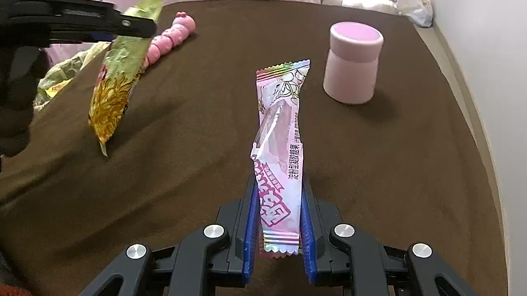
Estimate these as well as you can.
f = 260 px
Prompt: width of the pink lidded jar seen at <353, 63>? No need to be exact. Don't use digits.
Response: forty-eight millimetres

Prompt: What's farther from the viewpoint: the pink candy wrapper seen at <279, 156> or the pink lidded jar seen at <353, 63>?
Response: the pink lidded jar

